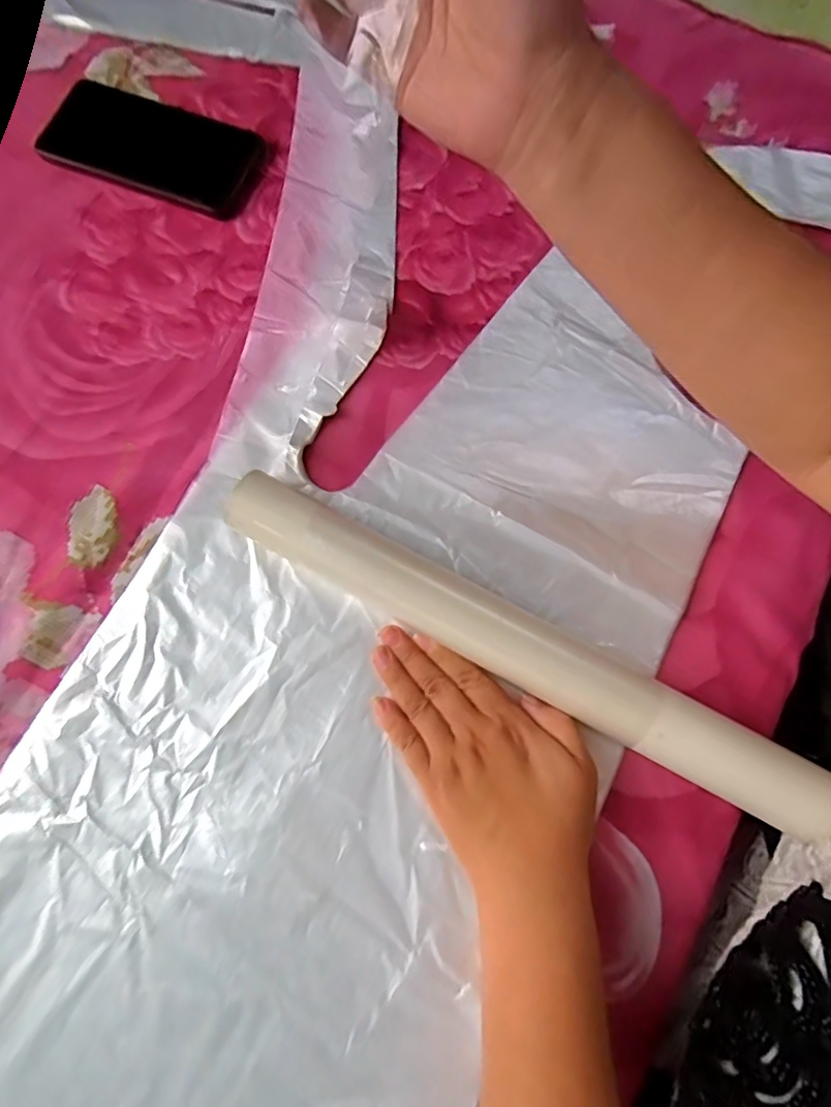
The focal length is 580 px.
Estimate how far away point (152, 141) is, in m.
0.43
